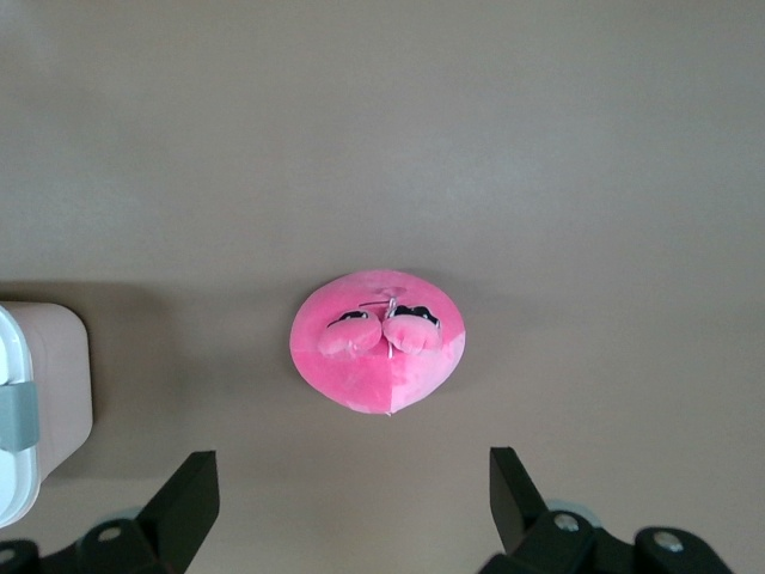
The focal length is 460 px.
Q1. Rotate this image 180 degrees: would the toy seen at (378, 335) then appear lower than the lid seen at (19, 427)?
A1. Yes.

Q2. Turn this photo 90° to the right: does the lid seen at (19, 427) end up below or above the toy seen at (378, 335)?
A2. Above.

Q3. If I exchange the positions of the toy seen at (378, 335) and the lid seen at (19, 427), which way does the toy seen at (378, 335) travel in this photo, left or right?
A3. Left.

